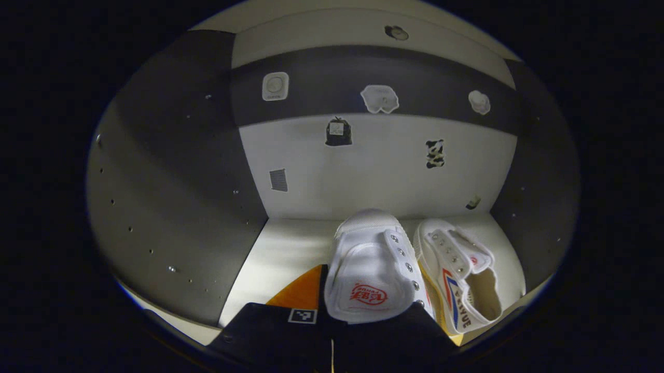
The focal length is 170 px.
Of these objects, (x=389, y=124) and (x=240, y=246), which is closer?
(x=389, y=124)

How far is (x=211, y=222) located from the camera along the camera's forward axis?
160 millimetres

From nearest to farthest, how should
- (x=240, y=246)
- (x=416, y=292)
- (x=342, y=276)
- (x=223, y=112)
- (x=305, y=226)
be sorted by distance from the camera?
(x=416, y=292) < (x=342, y=276) < (x=223, y=112) < (x=240, y=246) < (x=305, y=226)

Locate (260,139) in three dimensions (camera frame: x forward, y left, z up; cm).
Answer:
(22.1, 10.5, 8.2)

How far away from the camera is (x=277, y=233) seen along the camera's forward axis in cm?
27.7

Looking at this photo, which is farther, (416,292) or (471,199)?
(471,199)

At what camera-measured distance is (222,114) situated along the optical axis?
0.170m

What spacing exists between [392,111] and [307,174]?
0.520 feet

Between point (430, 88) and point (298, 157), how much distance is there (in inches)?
8.48

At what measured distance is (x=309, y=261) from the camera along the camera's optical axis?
0.222 metres

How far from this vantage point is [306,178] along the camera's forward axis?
0.251 meters

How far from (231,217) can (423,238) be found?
0.890 feet

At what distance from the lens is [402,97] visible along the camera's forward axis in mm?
163

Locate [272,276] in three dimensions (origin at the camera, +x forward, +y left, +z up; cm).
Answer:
(19.7, 8.6, -14.6)

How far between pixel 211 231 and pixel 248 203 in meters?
0.096

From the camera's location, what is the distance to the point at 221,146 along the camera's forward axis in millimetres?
181

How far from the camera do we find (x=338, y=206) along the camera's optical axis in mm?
275

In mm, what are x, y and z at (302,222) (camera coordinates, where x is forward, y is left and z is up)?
(300, 54, -75)

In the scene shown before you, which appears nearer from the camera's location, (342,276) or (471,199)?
(342,276)

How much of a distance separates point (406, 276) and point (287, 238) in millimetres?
221

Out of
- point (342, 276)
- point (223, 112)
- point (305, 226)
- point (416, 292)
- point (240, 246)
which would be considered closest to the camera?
point (416, 292)

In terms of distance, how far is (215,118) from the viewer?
0.516 ft

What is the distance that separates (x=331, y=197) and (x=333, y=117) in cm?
13.8
